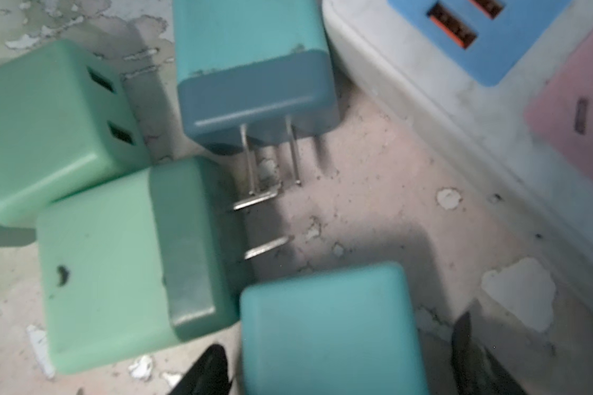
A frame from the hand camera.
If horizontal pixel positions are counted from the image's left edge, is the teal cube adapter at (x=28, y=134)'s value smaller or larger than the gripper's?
Smaller
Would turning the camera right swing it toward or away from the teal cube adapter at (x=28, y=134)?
Away from
